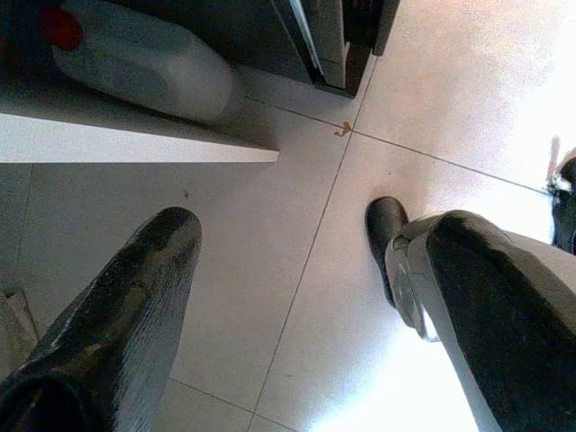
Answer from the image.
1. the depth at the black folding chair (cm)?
not in this picture
